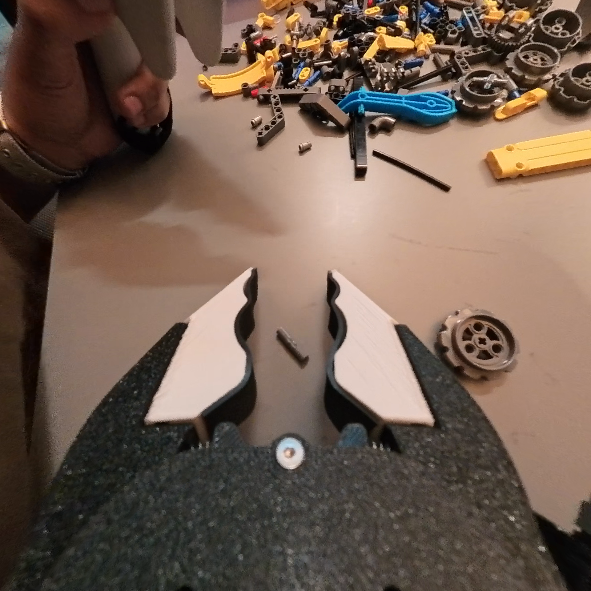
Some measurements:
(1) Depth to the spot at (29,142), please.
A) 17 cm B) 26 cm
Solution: A
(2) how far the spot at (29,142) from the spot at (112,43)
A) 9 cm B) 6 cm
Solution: A
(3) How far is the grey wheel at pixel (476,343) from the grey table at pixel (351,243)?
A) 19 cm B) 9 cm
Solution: B
